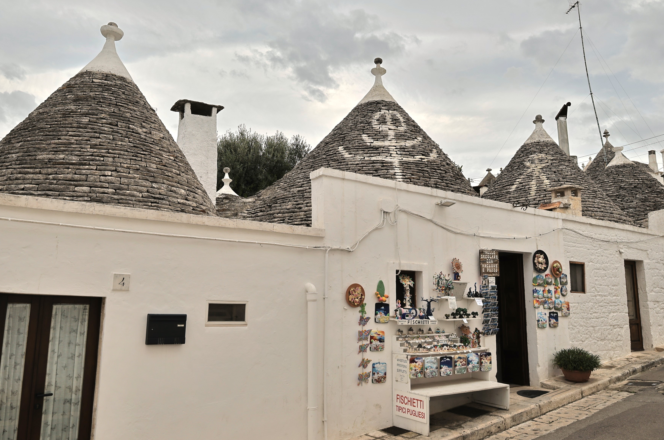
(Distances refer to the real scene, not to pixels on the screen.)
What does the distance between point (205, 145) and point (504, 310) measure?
32.3 ft

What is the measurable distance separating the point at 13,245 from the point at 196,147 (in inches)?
419

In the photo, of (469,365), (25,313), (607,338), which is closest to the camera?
(25,313)

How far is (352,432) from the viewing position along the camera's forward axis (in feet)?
18.9

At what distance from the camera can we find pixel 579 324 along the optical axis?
9217 millimetres

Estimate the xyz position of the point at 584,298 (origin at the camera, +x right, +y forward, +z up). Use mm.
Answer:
(5016, 9390, -1561)

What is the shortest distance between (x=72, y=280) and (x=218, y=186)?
1931 cm

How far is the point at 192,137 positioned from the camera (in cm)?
1430

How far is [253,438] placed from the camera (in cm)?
500

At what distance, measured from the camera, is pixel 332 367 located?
569cm

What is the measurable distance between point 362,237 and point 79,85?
641cm

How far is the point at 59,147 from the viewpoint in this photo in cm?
735

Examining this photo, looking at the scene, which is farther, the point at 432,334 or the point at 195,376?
the point at 432,334

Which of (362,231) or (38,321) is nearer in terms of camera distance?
(38,321)

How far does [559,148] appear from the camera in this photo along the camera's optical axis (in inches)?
588

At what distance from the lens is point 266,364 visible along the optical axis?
5218 mm

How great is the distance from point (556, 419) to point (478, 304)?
1895 millimetres

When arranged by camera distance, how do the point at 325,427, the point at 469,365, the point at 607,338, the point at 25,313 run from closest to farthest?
the point at 25,313
the point at 325,427
the point at 469,365
the point at 607,338

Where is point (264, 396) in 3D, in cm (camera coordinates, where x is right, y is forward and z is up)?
(-74, 515, -194)

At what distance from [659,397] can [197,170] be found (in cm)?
1223

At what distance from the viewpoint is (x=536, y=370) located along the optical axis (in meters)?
8.31

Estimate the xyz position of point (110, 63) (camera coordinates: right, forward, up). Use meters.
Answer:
(-4.42, 9.41, 3.12)
